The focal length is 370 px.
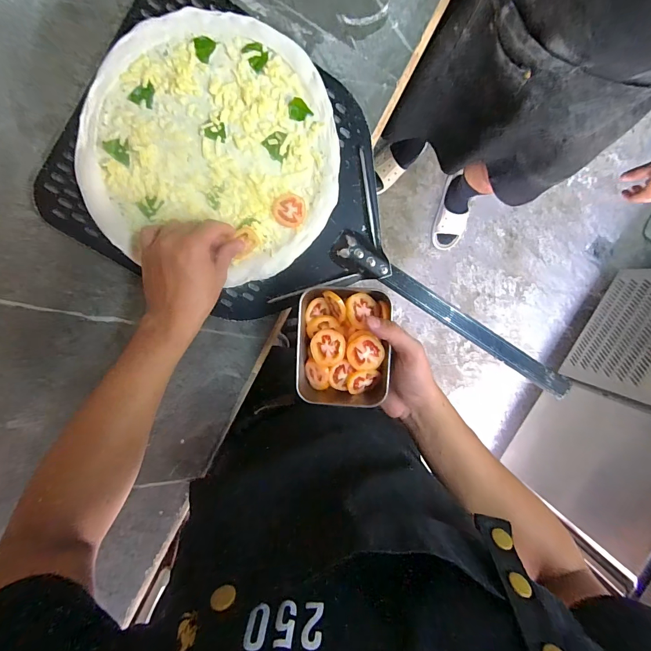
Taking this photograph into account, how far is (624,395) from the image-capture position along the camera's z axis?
4.084ft

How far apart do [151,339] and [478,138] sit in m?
0.672

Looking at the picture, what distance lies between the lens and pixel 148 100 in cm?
45.4

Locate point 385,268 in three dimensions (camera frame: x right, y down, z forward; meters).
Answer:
(0.082, -0.078, 0.501)

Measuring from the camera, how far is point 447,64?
631mm

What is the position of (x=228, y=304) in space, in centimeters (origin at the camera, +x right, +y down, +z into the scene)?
(-13.4, -2.8, 50.3)

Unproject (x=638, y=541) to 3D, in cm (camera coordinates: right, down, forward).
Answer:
(112.3, 77.6, 131.3)

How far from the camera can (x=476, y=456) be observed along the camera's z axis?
0.426m

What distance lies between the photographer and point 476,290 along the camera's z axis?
1529 millimetres

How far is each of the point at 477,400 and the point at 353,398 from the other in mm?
1367

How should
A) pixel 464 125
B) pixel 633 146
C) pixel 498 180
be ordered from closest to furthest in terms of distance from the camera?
pixel 464 125 < pixel 498 180 < pixel 633 146

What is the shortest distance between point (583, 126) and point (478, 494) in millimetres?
598

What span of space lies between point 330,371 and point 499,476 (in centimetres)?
22.9

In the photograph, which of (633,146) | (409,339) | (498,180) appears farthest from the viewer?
(633,146)

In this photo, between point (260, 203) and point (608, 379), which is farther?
point (608, 379)

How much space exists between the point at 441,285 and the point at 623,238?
31.77 inches

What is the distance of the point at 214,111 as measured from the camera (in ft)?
1.522

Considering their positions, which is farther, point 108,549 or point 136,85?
point 108,549

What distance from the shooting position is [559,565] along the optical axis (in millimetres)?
388

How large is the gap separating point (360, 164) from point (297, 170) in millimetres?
87

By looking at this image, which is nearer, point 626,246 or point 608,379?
point 608,379

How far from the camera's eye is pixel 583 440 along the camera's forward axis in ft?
4.875

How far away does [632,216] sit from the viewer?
1519 mm
